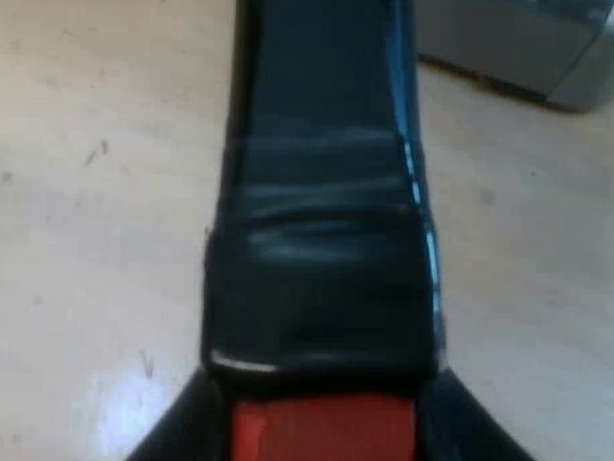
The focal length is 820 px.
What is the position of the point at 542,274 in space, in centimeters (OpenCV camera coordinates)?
(8.2, 1.5, 28.6)

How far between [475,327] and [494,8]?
0.10 m

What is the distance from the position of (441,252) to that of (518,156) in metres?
0.05

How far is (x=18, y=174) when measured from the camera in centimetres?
27.2

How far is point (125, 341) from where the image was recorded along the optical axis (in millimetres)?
264

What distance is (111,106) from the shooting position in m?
0.28

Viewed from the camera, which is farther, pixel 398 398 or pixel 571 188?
pixel 571 188

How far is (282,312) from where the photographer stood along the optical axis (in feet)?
0.29

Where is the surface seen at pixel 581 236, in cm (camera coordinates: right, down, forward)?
(9.7, 0.2, 29.0)

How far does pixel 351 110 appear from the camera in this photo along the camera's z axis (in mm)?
98

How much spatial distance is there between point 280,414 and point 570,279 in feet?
0.73

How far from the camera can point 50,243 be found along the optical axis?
0.880ft

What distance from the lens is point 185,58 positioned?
28.7 centimetres

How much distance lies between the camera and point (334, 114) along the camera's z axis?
98 mm

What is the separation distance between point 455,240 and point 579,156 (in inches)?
2.26

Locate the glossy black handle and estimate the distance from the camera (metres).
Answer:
(327, 168), 0.096 metres

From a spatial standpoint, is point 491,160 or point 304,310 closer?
point 304,310

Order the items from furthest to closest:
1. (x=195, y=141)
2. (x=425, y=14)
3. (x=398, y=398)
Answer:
(x=195, y=141) > (x=425, y=14) > (x=398, y=398)
